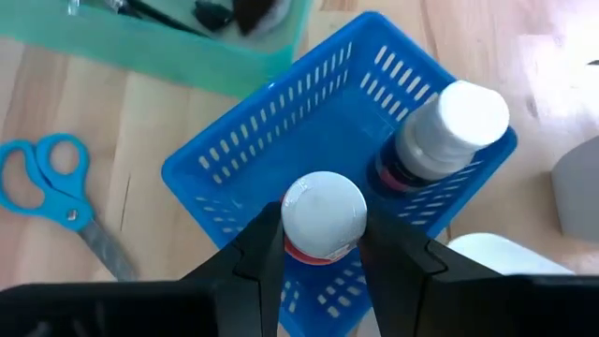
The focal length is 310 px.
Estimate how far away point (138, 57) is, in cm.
20.0
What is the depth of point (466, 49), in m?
0.249
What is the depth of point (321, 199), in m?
0.096
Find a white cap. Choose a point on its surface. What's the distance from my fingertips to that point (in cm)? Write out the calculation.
Where the fingertips would meet: at (327, 218), depth ~ 10.9 cm
White cap: at (322, 208), depth ~ 9.5 cm
Forward = object depth - fingertip depth = 9.5 - 10.9 = -1.4 cm
Right of the fingertips ~ -0.3 cm
Down from the fingertips ~ -0.6 cm
Distance = sqrt(forward**2 + right**2 + down**2) = sqrt((-1.4)**2 + (-0.3)**2 + (-0.6)**2) = 1.6 cm
